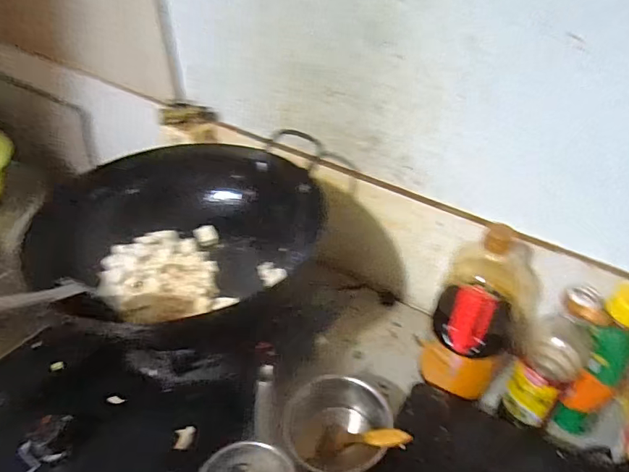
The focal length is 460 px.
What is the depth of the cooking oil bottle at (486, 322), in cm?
62.6
